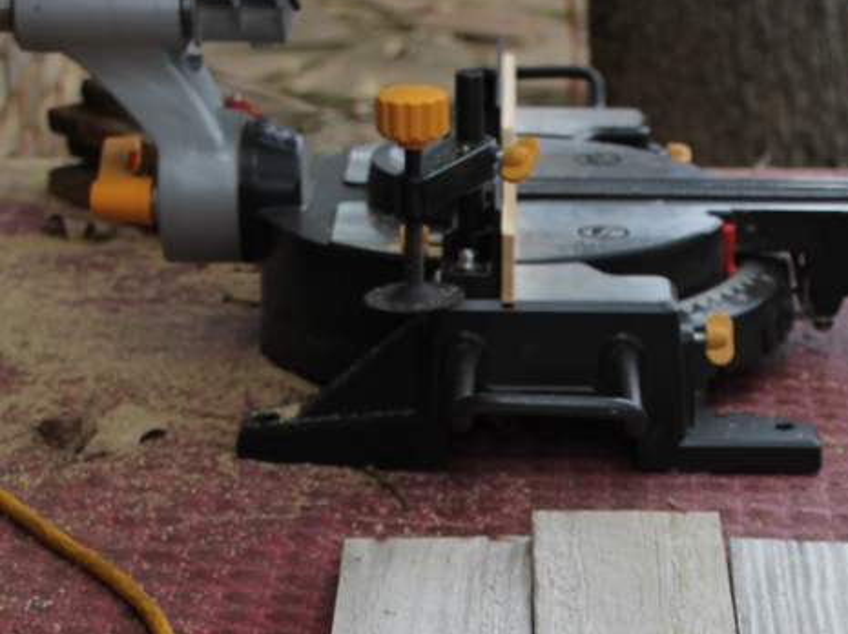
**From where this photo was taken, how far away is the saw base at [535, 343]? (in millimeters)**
1540 mm

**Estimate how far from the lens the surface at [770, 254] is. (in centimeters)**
166.0 cm

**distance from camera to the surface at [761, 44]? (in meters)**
2.518 m

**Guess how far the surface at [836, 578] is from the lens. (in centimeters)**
145.3 cm

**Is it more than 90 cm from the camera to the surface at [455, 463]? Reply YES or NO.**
YES

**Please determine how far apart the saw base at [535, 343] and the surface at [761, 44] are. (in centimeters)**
106.7 cm

